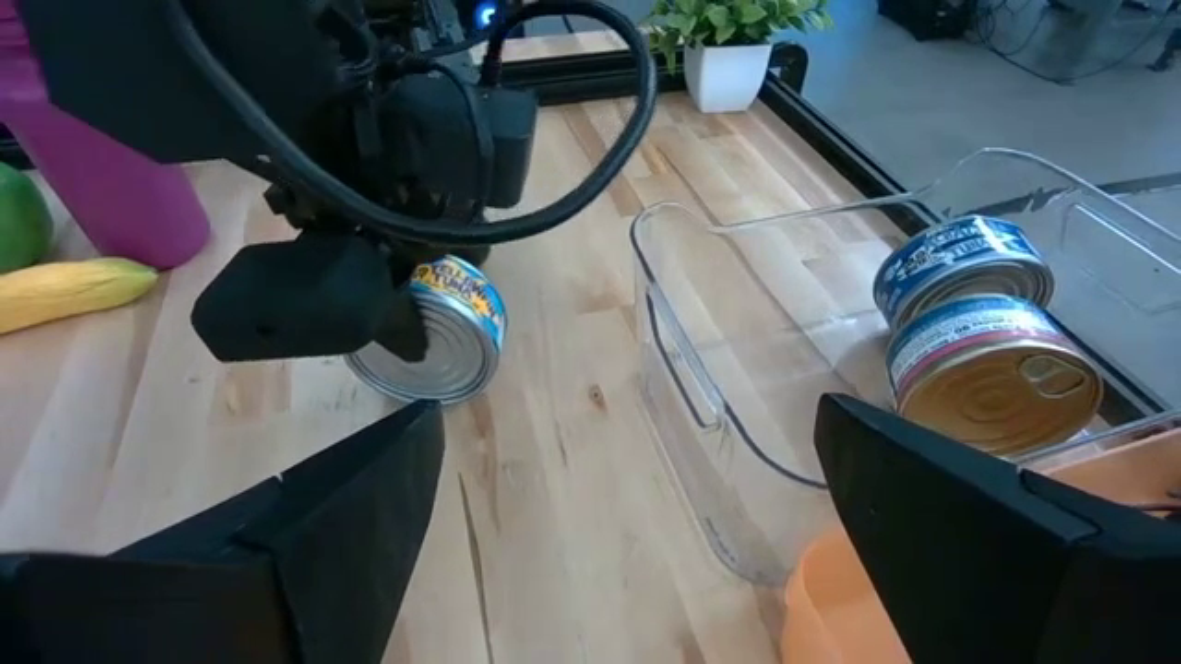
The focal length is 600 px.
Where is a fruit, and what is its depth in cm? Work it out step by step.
Location: (50, 292)
Endpoints: (69, 262), (81, 312)
Apparent span = √((81 − 69)² + (312 − 262)²) = 51 px
Physical span ≈ 3.2 cm
Depth = focal length × physical span / apparent span = 600 × 3.2 / 51 = 37.6 cm
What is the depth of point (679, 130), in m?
0.58
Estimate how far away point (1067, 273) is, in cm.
33.0
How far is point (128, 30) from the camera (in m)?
0.13
